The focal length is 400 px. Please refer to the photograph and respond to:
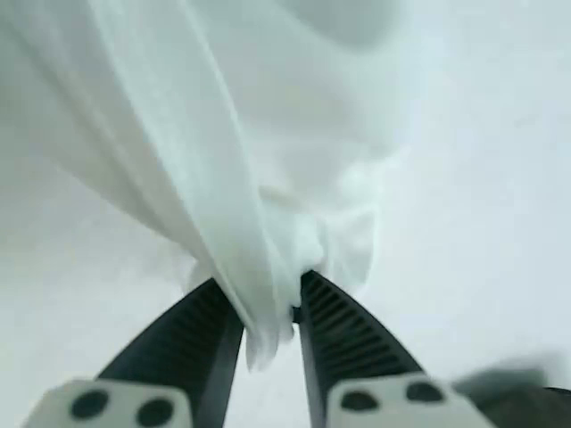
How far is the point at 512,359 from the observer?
0.181 meters

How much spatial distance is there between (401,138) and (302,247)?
0.050 metres

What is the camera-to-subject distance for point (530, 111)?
14.2 cm

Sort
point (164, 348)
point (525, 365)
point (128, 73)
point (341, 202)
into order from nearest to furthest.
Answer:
point (164, 348), point (128, 73), point (341, 202), point (525, 365)

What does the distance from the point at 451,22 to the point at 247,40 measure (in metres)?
0.064

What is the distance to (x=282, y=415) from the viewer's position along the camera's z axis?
16.9 cm

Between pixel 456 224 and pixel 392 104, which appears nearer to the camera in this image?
pixel 392 104

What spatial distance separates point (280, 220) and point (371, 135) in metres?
0.041

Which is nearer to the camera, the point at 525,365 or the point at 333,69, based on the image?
the point at 333,69

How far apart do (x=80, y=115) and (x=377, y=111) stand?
3.51 inches

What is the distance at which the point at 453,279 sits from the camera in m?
0.161

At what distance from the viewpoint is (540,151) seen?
0.148 m

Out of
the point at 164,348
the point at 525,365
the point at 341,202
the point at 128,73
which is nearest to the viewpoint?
the point at 164,348

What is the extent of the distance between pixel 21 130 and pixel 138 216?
4.0 cm

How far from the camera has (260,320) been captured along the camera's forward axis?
0.411 feet

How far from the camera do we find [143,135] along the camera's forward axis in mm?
120

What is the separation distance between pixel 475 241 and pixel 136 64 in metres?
0.134

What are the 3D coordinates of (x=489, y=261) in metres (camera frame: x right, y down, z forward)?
(0.078, 0.019, 0.161)

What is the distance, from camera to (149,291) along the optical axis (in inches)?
5.53

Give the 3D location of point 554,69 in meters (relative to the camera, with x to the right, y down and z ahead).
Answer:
(0.089, -0.049, 0.138)

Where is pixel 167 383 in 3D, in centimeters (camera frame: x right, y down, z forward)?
(-2.5, 3.4, 8.1)

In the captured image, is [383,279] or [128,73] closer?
[128,73]

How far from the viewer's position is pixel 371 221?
0.142 metres
